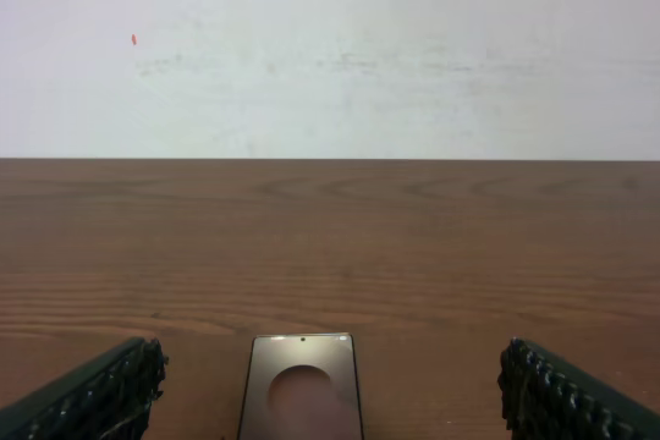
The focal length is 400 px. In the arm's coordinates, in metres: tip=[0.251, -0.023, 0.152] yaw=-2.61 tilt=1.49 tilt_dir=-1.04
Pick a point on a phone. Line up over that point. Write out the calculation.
Phone: at (301, 397)
Where the gripper would land: below the image
Gap right in the image ≈ -0.014 m
Gap up in the image ≈ 0.104 m
Image right, in the arm's axes = (cos(yaw), sin(yaw)) = (cos(-2.61), sin(-2.61)) = (-0.862, -0.507)
Image up, in the arm's axes = (-sin(yaw), cos(yaw)) = (0.507, -0.862)
Move = gap right × image right + gap up × image up = -0.014 × (-0.862, -0.507) + 0.104 × (0.507, -0.862) = (0.065, -0.083) m
Target = tip + move = (0.251, -0.023) + (0.065, -0.083) = (0.316, -0.106) m
Distance to move = √(0.065² + (-0.083)²) = 0.105 m
Lined up to begin with (within 0.02 m)? 0.105 ≥ 0.02, so no
